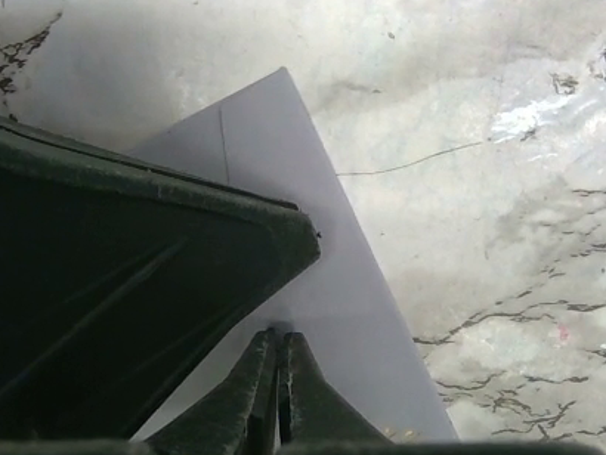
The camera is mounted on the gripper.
[INFO] distance from camera to the envelope at <339, 284>: 5.8 inches
[INFO] straight-line distance the point at <89, 36> to the envelope at <339, 284>: 3.4 inches
[INFO] camera-to-point at <569, 368> distance: 5.9 inches
[INFO] the point at <30, 365>-to-point at <89, 36> depth gap: 1.8 inches
